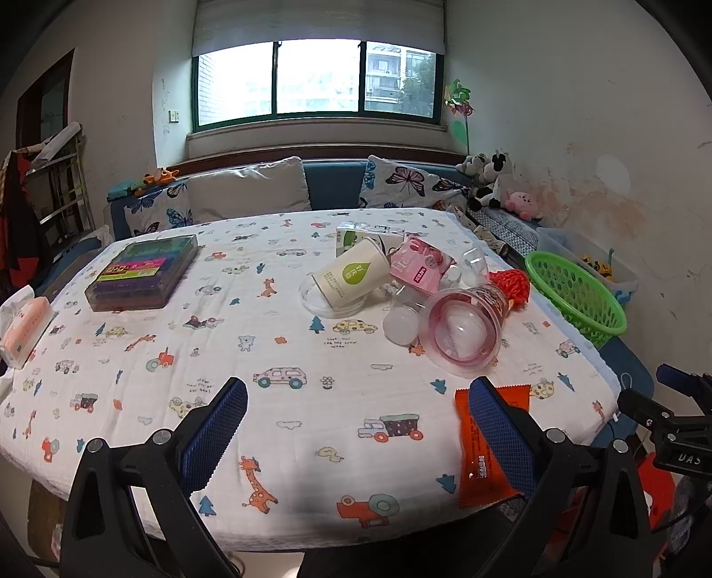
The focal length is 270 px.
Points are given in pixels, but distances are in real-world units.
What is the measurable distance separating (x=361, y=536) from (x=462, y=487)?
0.281 feet

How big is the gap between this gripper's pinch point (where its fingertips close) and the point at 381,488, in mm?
118

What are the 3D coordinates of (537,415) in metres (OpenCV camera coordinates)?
(0.187, 0.116, 0.217)

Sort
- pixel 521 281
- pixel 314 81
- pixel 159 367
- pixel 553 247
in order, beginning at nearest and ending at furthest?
pixel 159 367 < pixel 521 281 < pixel 553 247 < pixel 314 81

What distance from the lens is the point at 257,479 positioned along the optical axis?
17.4 cm

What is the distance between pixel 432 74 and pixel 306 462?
8.601ft

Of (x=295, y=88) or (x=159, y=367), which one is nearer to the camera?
(x=159, y=367)

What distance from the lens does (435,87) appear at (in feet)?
5.58

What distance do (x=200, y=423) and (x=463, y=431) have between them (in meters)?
0.20

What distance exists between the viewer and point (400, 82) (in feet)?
5.52

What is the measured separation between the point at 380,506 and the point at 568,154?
1.47 metres

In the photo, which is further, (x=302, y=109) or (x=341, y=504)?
(x=302, y=109)

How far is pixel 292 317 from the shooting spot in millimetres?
341

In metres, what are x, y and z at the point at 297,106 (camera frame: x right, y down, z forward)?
(-0.448, -1.532, 1.704)

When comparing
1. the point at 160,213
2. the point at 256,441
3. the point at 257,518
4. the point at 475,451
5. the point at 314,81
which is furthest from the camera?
the point at 314,81

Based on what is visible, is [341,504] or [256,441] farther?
[256,441]

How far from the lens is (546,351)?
292 mm

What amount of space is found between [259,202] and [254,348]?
1054 mm

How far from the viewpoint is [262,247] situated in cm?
51.2

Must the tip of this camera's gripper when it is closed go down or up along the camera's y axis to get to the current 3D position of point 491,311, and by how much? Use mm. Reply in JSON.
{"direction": "up", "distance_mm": 27}

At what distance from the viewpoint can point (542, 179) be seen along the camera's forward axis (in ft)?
3.50

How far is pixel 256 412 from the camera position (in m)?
0.23

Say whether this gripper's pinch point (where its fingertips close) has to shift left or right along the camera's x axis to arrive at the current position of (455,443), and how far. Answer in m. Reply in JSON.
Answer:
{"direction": "right", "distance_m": 0.088}

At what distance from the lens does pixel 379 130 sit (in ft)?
5.88

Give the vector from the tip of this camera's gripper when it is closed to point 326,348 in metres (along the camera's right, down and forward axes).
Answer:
(-0.031, 0.016, 0.169)

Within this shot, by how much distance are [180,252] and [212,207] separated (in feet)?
2.81

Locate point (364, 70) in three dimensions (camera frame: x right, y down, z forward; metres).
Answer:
(0.073, -1.835, 1.584)
